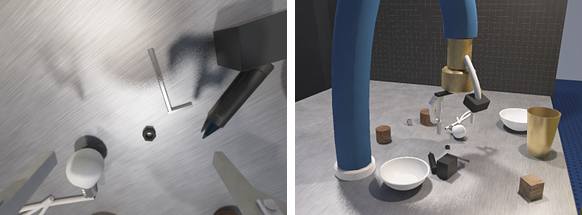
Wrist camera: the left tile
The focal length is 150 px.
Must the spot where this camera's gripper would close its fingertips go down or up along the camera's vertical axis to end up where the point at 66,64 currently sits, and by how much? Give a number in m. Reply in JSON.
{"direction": "up", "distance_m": 0.074}

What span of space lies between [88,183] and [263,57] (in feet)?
0.584

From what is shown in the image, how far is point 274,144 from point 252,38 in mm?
139

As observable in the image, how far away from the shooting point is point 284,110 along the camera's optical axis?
15.3 centimetres

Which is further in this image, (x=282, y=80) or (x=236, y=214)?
(x=236, y=214)

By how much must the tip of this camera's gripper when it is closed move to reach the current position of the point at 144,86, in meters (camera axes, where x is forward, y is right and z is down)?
(0.045, 0.007, -0.054)

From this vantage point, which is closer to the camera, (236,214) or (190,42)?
(190,42)

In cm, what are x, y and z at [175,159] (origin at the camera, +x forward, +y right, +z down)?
(18.0, 3.9, 6.2)

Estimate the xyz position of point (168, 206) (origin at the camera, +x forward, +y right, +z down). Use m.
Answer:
(0.212, 0.036, 0.141)

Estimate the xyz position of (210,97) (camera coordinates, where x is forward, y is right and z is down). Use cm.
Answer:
(14.9, 6.6, -1.0)

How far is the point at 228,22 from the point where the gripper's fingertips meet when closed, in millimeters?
131

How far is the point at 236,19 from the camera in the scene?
0.404 ft

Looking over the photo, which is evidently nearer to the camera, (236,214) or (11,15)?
(11,15)

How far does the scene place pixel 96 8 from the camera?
122 mm

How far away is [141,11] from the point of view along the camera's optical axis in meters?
0.122

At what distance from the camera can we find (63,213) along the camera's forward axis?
0.729 feet

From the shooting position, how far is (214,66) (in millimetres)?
138

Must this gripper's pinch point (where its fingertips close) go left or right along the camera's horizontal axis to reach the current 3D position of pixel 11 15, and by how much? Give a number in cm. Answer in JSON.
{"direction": "left", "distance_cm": 10.4}

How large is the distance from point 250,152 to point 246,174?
0.035m

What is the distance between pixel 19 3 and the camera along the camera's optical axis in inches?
4.79

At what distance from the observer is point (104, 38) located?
130 millimetres

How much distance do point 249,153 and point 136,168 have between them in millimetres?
135

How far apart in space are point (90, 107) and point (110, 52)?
0.059 metres

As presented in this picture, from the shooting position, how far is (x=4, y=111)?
15.9 cm

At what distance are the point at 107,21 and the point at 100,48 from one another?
23 mm
